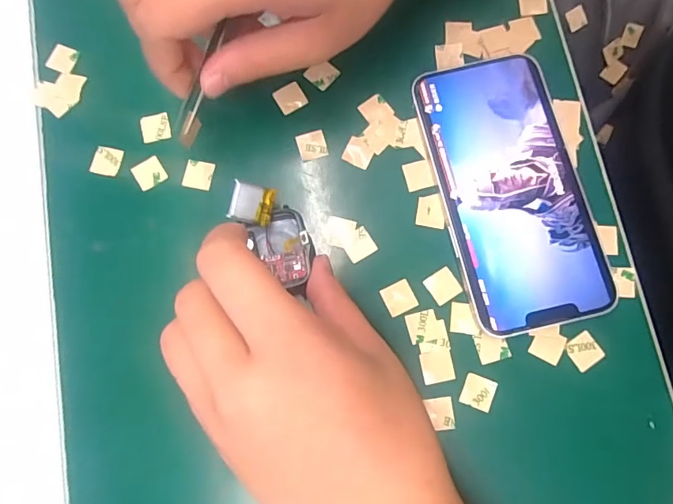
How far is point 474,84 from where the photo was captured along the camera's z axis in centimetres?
24.7

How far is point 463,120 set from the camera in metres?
0.24

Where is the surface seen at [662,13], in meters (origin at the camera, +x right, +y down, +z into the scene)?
(0.253, -0.185, 0.353)

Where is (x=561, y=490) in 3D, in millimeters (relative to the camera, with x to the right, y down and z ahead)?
(109, 115, 218)

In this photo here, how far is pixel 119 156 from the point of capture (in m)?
0.26

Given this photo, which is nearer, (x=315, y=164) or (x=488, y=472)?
(x=488, y=472)

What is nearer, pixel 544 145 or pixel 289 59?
pixel 289 59

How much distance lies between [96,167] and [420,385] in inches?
8.19

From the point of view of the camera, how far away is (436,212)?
241 millimetres

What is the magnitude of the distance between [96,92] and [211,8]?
0.400 ft

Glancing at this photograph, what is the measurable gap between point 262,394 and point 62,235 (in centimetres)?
15.9

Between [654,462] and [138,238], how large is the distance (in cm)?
28.2

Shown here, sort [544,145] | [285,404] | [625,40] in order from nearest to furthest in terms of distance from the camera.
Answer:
[285,404]
[544,145]
[625,40]

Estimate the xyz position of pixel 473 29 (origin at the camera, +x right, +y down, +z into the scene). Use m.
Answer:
(0.078, -0.127, 0.261)

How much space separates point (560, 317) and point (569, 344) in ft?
0.06

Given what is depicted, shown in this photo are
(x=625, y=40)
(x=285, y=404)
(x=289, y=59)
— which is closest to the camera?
(x=285, y=404)

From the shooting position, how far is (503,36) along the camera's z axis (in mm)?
260

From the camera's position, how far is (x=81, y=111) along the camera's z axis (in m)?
0.26

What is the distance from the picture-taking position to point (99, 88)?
0.27 metres

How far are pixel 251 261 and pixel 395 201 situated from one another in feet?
0.34

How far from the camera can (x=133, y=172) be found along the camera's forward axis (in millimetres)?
252

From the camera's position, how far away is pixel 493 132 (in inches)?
9.52

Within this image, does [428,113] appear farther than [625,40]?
No
